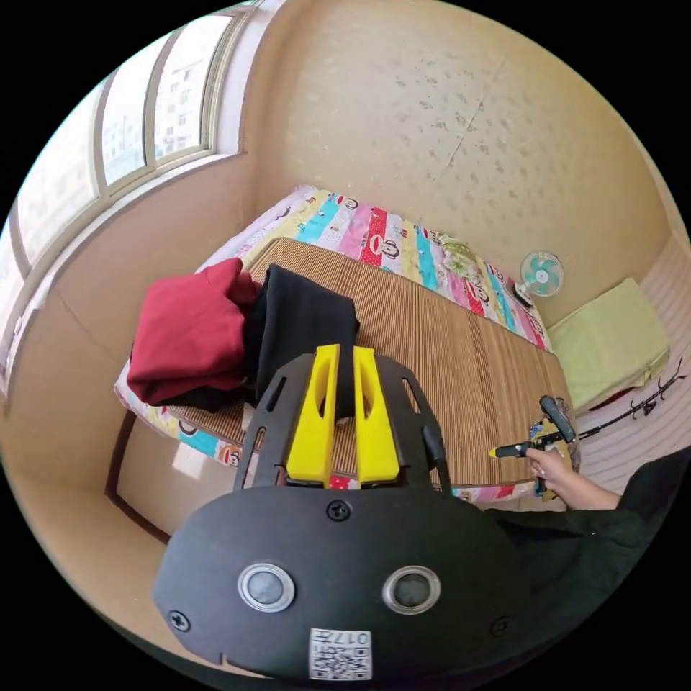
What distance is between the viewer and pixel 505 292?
3.900 ft

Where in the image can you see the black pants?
[304, 328]

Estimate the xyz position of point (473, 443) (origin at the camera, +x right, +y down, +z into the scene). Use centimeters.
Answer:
(40.2, 29.1, 53.6)

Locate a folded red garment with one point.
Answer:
(190,331)

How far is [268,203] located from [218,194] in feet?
1.596

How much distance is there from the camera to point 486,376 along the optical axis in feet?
2.277

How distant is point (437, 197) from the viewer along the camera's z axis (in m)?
1.071

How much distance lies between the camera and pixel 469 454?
51.2 centimetres

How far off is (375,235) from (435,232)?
623mm

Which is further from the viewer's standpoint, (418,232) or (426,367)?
(418,232)

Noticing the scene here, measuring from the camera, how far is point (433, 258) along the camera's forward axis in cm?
108.0

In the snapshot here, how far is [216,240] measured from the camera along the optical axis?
1.113m

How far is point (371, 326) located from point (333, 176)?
1.245m

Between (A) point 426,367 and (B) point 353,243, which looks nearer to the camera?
(A) point 426,367

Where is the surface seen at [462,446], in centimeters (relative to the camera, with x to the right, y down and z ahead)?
(34.8, 28.8, 52.0)

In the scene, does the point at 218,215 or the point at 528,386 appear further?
the point at 218,215

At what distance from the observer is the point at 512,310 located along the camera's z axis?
1080mm

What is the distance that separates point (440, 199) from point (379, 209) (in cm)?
43.8

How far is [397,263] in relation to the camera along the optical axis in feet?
3.008
